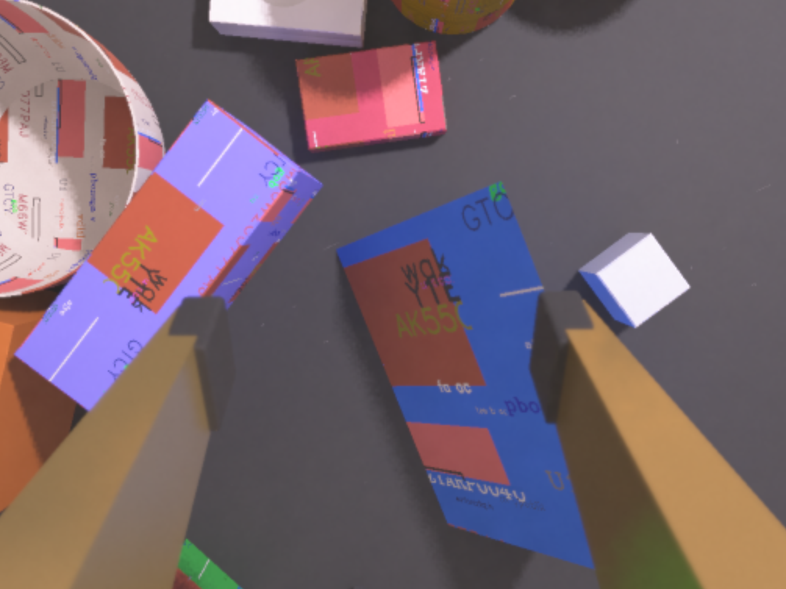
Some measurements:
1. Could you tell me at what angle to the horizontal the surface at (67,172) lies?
approximately 0 deg
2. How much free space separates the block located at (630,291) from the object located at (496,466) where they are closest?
approximately 4.0 centimeters
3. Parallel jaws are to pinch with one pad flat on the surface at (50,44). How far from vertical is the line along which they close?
approximately 74 deg
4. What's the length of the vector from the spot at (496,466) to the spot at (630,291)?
approximately 10.4 centimeters
